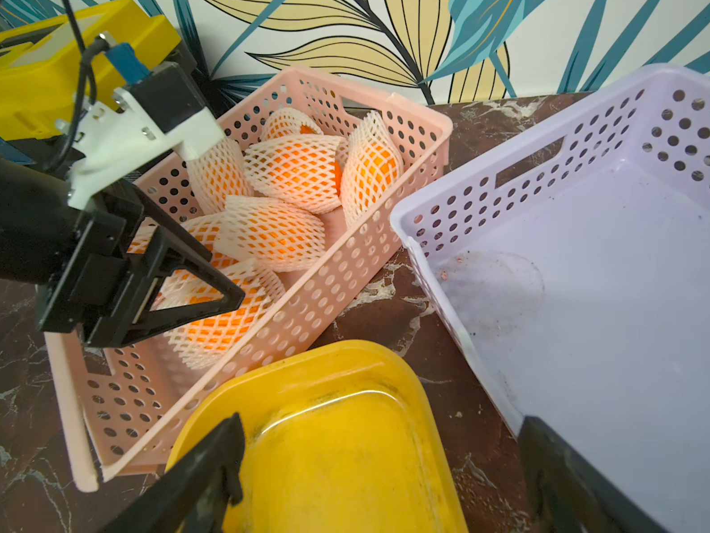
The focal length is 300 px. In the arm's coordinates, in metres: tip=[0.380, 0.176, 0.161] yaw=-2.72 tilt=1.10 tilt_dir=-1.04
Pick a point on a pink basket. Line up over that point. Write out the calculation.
Pink basket: at (133, 406)
Going straight down, the gripper lands at: (421, 467)
Error right in the picture ≈ -0.217 m
Error up in the picture ≈ 0.036 m
Picture right, in the arm's axes = (cos(yaw), sin(yaw)) = (cos(-2.72), sin(-2.72)) = (-0.912, -0.409)
Picture up, in the arm's axes = (-sin(yaw), cos(yaw)) = (0.409, -0.912)
Move = error right × picture right + error up × picture up = -0.217 × (-0.912, -0.409) + 0.036 × (0.409, -0.912) = (0.213, 0.056) m
Goal = tip + move = (0.380, 0.176) + (0.213, 0.056) = (0.593, 0.232) m
Length of the move = √(0.213² + 0.056²) = 0.220 m
Already lined up (within 0.02 m)? 0.220 ≥ 0.02, so no
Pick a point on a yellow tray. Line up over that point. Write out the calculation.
Yellow tray: at (345, 466)
Going straight down, the gripper lands at: (421, 467)
Error right in the picture ≈ -0.054 m
Error up in the picture ≈ 0.001 m
Picture right, in the arm's axes = (cos(yaw), sin(yaw)) = (cos(-2.72), sin(-2.72)) = (-0.912, -0.409)
Picture up, in the arm's axes = (-sin(yaw), cos(yaw)) = (0.409, -0.912)
Move = error right × picture right + error up × picture up = -0.054 × (-0.912, -0.409) + 0.001 × (0.409, -0.912) = (0.050, 0.021) m
Goal = tip + move = (0.380, 0.176) + (0.050, 0.021) = (0.430, 0.197) m
Length of the move = √(0.050² + 0.021²) = 0.054 m
Already lined up (within 0.02 m)? 0.054 ≥ 0.02, so no
